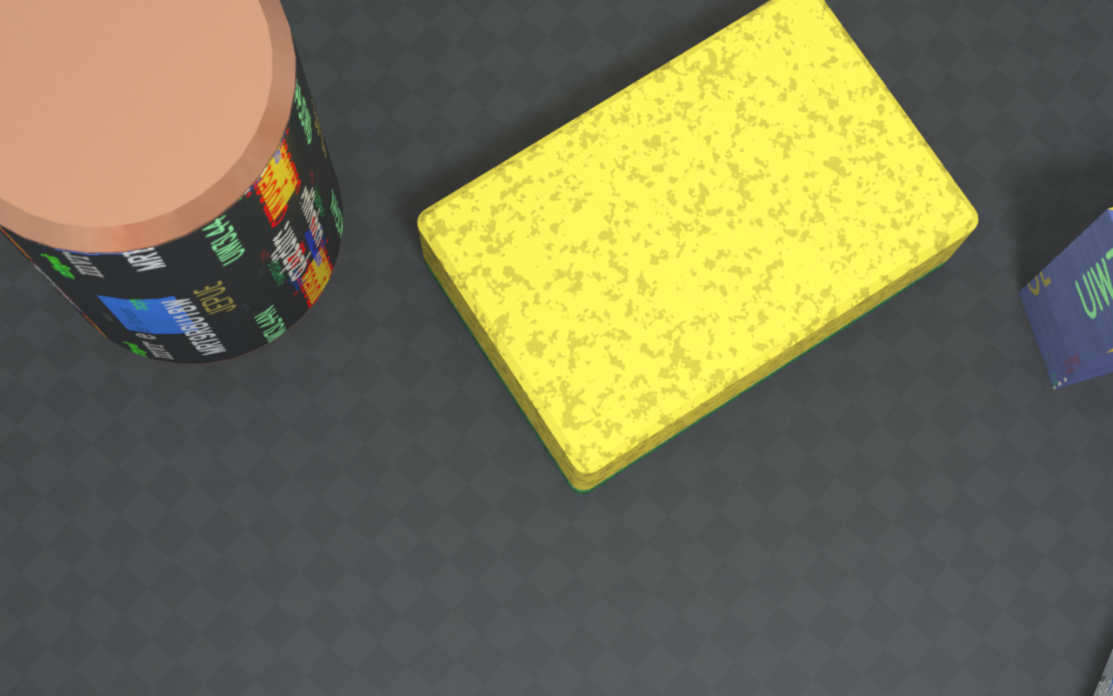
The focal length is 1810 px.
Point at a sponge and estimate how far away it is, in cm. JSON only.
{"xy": [693, 237], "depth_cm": 43.0}
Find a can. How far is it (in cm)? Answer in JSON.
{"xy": [167, 170], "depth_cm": 35.4}
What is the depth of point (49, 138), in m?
0.355
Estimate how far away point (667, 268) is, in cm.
42.8
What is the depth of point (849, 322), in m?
0.454
